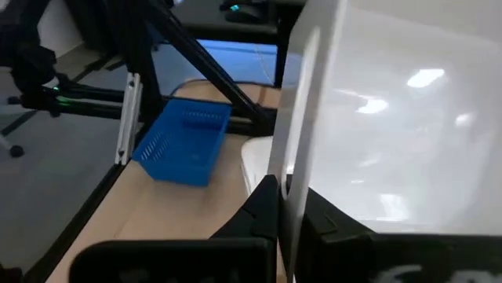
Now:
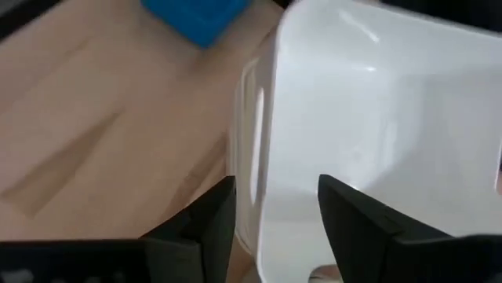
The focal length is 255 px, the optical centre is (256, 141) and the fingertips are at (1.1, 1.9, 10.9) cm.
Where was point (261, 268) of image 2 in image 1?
out of view
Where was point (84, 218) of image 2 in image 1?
out of view
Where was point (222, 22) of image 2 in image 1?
[211, 164]
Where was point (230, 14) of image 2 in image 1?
[214, 157]
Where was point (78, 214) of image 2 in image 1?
out of view
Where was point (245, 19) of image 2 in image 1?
[223, 155]
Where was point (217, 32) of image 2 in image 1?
[210, 172]
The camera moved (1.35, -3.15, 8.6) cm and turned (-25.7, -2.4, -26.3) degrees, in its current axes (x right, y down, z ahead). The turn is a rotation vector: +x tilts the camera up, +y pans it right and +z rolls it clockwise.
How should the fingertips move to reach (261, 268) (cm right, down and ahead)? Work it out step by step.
Match in image 1: out of view, so can't triangulate
Estimated depth ≈ 14.5 cm
Right of the camera = (x - centre x) * depth / focal length = (261 - 256) * 14.5 / 255 = 0.3 cm
Down from the camera = (y - centre y) * depth / focal length = (268 - 141) * 14.5 / 255 = 7.2 cm
From the fingertips = (right, down, depth) - fingertips = (0.3, 7.2, 14.5) - (1.1, 1.9, 10.9) = (-0.8, 5.3, 3.6) cm
Would the fingertips close on that exact spot? no
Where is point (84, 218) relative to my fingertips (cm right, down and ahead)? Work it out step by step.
Match in image 1: out of view, so can't triangulate
Estimated depth ≈ 20.4 cm
Right of the camera = (x - centre x) * depth / focal length = (84 - 256) * 20.4 / 255 = -13.8 cm
Down from the camera = (y - centre y) * depth / focal length = (218 - 141) * 20.4 / 255 = 6.2 cm
From the fingertips = (right, down, depth) - fingertips = (-13.8, 6.2, 20.4) - (1.1, 1.9, 10.9) = (-14.9, 4.3, 9.5) cm
Would the fingertips close on that exact spot? no
